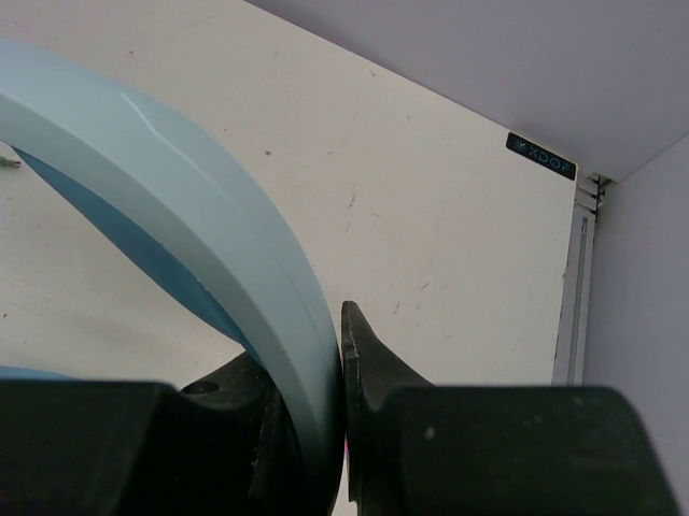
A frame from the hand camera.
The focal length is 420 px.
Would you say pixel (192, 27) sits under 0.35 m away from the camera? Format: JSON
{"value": false}
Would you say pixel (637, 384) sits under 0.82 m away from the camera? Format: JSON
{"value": true}
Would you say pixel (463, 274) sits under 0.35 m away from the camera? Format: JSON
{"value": false}
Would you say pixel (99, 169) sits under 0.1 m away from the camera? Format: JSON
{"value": true}
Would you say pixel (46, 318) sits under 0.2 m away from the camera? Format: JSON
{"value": false}
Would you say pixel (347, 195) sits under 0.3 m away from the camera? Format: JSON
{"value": false}
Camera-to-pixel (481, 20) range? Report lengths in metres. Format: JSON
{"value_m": 0.499}
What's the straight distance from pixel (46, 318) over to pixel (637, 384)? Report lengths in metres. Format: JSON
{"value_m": 0.573}
